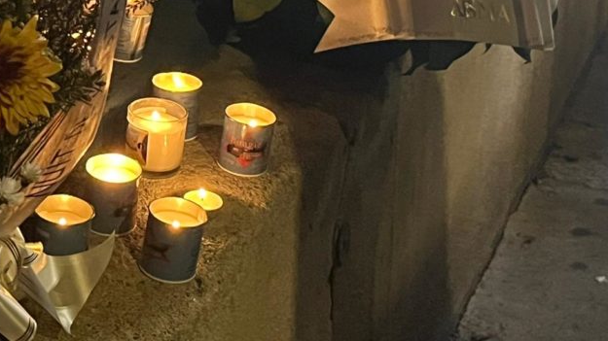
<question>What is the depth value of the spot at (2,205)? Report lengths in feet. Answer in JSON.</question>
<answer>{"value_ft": 4.9}</answer>
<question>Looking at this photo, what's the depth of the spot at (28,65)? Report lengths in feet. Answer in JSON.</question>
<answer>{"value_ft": 4.7}</answer>
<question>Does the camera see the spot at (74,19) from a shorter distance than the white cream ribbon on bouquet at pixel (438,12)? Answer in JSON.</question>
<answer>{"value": true}</answer>
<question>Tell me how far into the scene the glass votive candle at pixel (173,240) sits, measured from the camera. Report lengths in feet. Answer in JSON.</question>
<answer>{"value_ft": 5.7}</answer>
